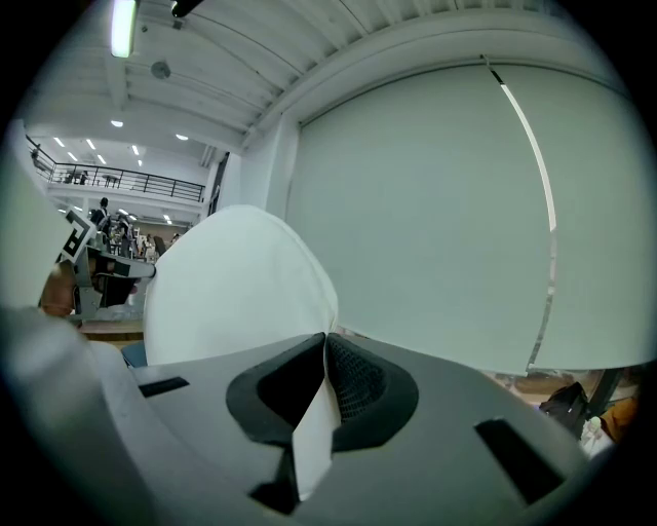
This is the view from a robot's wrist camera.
Depth reading at the point at 290,121? Roughly is fine. Spell it out.
=> forty-nine inches
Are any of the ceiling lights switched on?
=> Yes, several are lit.
Work out how far the spot seen at 441,207 is from the camera's viewpoint. Roughly is fine. Spell it out.
=> twenty-four inches
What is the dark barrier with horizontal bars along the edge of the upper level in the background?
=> A railing
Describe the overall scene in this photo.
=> A fisheye view shows a large indoor space with a white ceiling and an upper level in the background. A grey gripper with black parts fills the bottom, with a rounded white shape just beyond it. A big pale green-grey panel or wall covers much of the right side, and assorted equipment is visible on the left.
